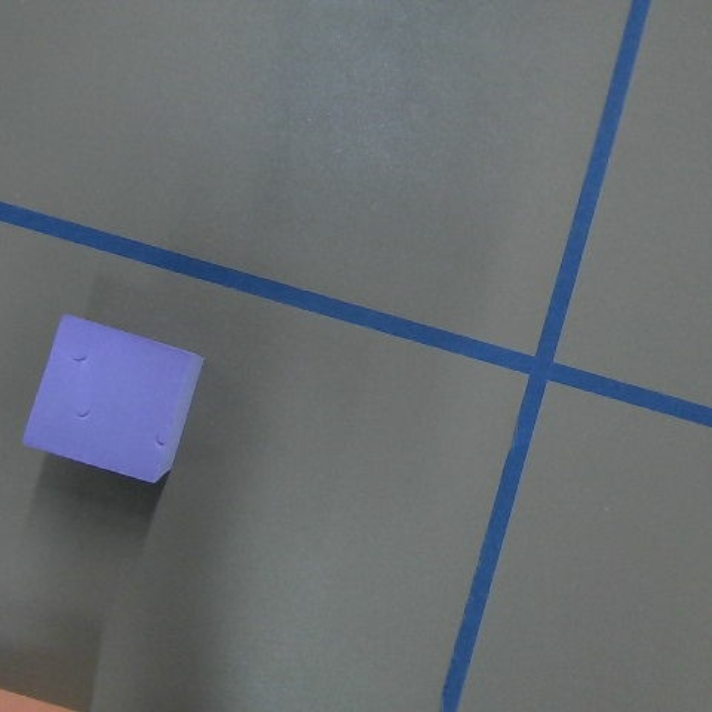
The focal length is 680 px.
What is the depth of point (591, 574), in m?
0.365
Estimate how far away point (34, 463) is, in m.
0.362
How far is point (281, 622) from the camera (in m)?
0.361
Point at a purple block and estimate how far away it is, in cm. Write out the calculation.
Pixel: (116, 389)
Edges: (93, 465), (132, 336)
Size in the image = sqrt((132 - 93)^2 + (465 - 336)^2) = 135 px
True size: about 6.0 cm
Distance = focal length * true size / size in the image = 680 * 6.0 / 135 = 30.2 cm
